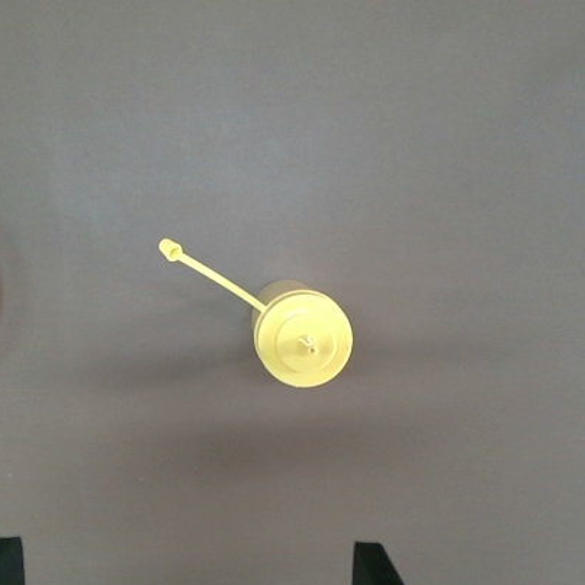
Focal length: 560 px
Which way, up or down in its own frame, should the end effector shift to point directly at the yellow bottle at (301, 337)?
Up

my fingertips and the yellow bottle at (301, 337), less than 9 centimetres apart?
No

